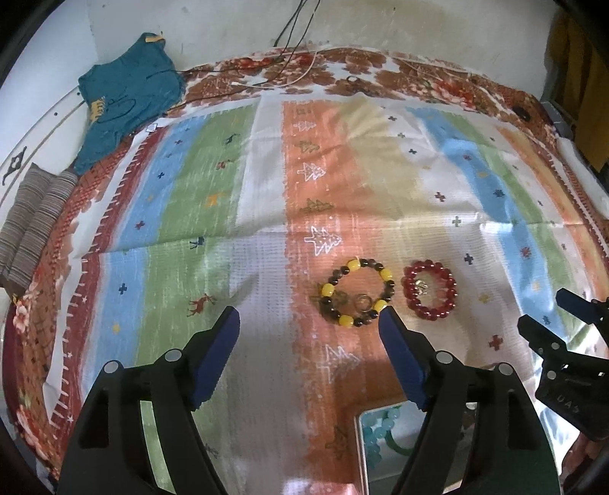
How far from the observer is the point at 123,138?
1.456 feet

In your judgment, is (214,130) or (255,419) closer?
(255,419)

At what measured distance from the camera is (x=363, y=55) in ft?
1.899

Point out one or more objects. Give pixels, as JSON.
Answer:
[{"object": "red bead bracelet", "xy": [430, 290]}, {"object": "striped pillow", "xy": [31, 225]}, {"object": "floral bedspread", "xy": [38, 305]}, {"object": "teal garment", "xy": [126, 99]}, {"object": "yellow-and-dark bead bracelet", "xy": [356, 292]}]

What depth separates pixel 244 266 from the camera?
24.9 cm

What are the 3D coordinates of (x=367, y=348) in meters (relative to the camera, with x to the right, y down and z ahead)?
(0.057, 0.094, 0.209)

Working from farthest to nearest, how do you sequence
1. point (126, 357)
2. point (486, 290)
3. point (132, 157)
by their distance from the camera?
point (132, 157) → point (486, 290) → point (126, 357)

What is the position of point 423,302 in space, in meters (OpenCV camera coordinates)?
(0.126, 0.056, 0.230)

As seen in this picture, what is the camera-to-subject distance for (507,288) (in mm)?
220

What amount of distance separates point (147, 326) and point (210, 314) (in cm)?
8.6

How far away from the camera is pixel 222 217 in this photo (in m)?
0.286

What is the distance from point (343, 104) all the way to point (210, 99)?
368 millimetres

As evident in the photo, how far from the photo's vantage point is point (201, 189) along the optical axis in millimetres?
317

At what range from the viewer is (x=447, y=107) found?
1.645 ft

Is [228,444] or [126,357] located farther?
[126,357]

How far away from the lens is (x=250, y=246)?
0.829 feet

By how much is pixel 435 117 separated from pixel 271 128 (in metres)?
0.406

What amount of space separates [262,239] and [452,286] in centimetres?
22.5
